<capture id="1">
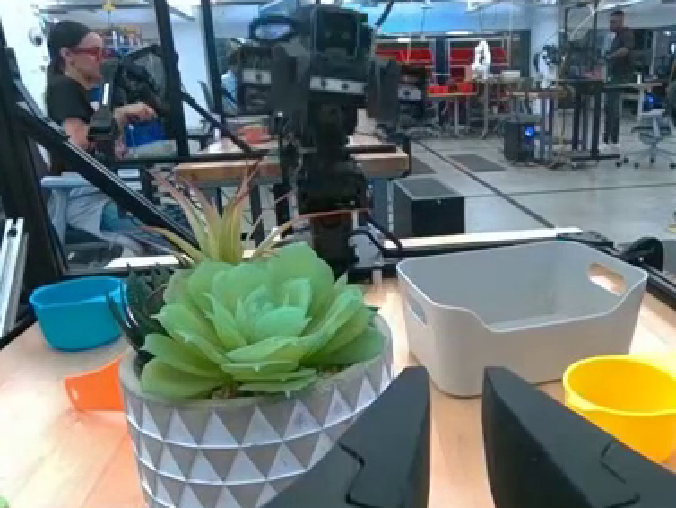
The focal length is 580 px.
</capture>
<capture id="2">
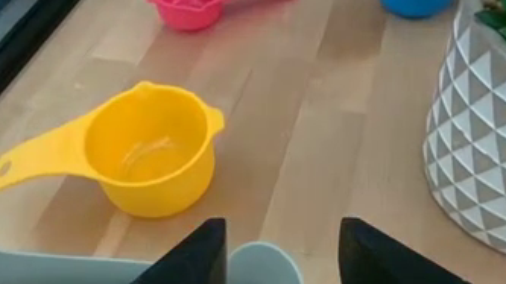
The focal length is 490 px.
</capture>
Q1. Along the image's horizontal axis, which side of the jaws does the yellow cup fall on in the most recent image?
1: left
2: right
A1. 1

